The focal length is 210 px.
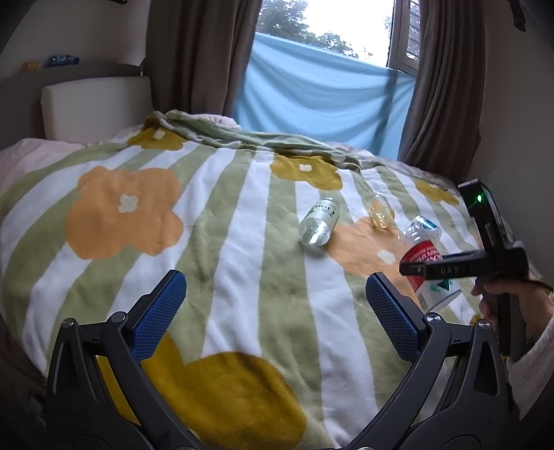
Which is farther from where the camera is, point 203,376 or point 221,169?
point 221,169

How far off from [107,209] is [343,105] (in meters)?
1.230

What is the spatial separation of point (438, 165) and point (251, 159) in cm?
123.2

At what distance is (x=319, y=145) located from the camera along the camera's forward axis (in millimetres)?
788

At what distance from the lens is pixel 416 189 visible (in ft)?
2.140

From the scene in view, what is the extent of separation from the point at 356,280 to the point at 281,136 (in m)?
0.646

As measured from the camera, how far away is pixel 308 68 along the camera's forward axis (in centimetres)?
97.5

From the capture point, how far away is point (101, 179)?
0.327m

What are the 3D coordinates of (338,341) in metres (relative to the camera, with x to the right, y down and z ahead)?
(0.077, 0.155, 0.219)

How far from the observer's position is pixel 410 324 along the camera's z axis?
0.210 ft

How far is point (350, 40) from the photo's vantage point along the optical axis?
900 millimetres

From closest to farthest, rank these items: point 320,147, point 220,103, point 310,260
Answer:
1. point 310,260
2. point 320,147
3. point 220,103

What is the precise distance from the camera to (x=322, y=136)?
1.185 metres

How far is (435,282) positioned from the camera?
0.188m

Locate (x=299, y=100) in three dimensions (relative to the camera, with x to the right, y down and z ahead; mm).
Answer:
(134, -636, 1074)

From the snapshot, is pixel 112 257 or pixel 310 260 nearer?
pixel 112 257

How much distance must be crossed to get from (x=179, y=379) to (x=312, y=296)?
20.6cm

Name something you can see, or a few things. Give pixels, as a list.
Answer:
- cushion [93, 103]
